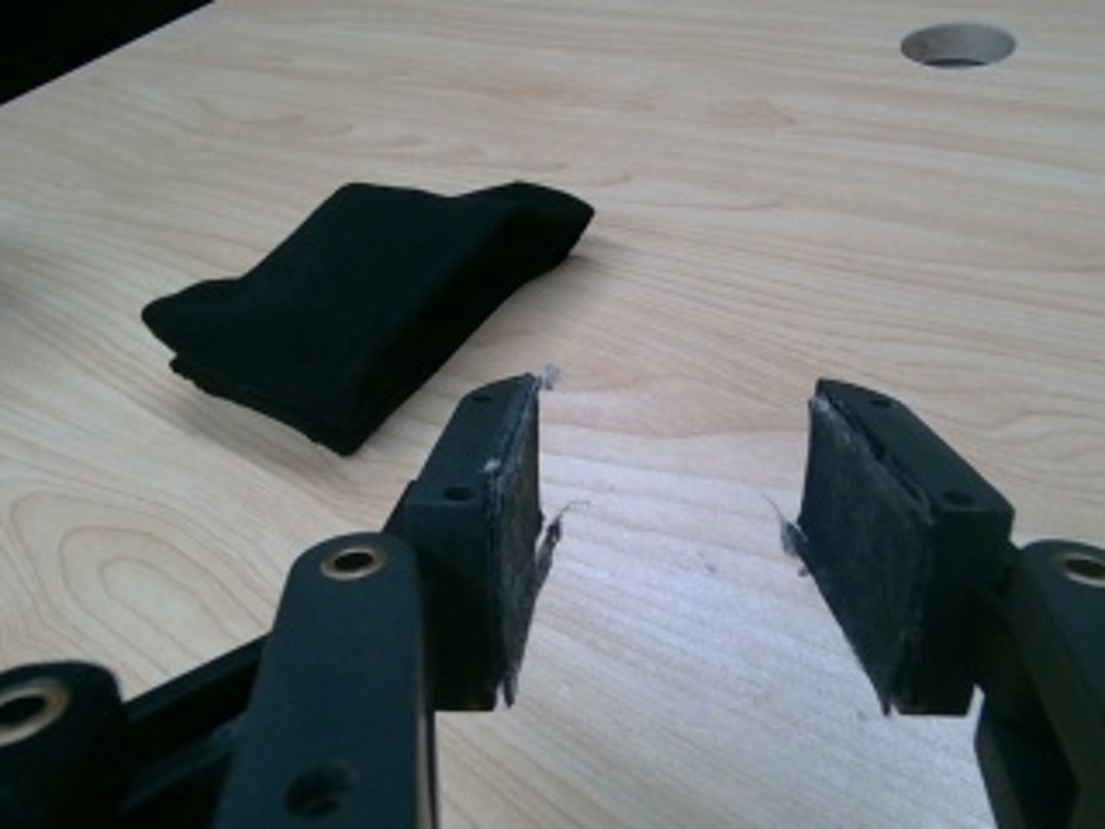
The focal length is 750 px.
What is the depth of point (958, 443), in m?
0.19
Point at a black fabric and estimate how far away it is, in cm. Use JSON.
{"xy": [315, 336], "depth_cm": 21.6}
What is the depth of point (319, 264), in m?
0.24
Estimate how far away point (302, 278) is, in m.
0.23
